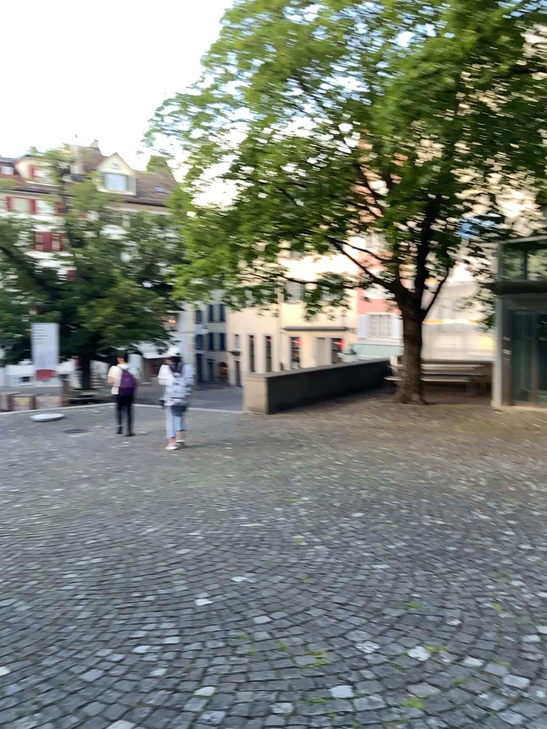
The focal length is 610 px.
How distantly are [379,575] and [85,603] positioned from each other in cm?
166

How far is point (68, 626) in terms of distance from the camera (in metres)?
3.08

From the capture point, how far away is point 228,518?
497cm

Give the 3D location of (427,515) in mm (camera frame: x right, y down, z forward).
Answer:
(1205, 1236, 4742)

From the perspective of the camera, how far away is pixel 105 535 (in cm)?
465

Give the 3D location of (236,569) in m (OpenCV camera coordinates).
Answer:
(-0.22, 1.32, 3.77)

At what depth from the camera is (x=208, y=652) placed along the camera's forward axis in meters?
2.72

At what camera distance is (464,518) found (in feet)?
15.1

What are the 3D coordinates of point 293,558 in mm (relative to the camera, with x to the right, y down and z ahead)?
(136, 1302, 3939)

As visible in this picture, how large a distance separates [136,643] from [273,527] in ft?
6.37

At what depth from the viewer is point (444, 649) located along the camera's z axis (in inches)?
104

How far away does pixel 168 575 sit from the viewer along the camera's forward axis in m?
3.73

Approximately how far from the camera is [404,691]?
2.34 meters

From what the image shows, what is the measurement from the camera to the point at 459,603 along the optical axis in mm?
3092
